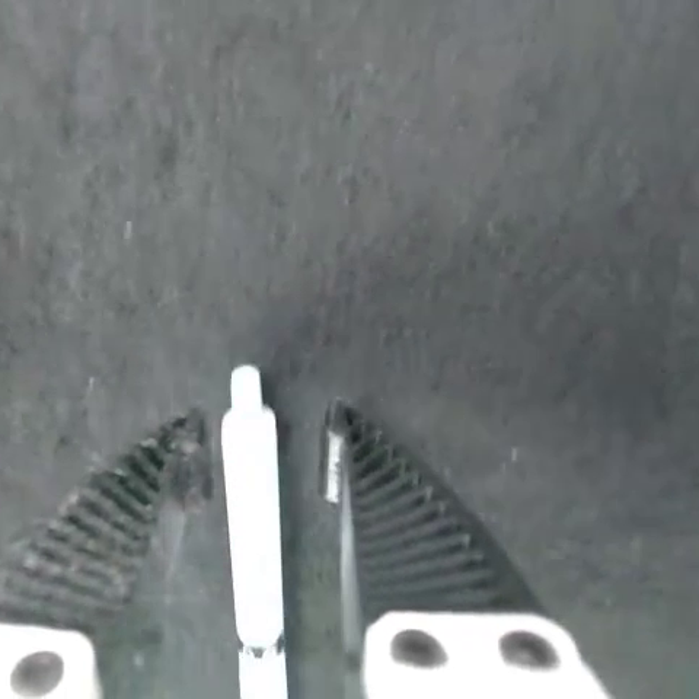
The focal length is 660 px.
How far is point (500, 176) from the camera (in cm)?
11.8
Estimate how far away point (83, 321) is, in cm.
13.2
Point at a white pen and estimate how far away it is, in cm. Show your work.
Position in the image: (254, 510)
Edge pixels: (229, 533), (280, 531)
Apparent span = √((280 − 229)² + (533 − 531)²) = 51 px
Real span ≈ 1.0 cm
Distance from the camera = focal length × real span ÷ apparent span = 660 × 1.0 ÷ 51 = 12.9 cm
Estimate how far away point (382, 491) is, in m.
0.101
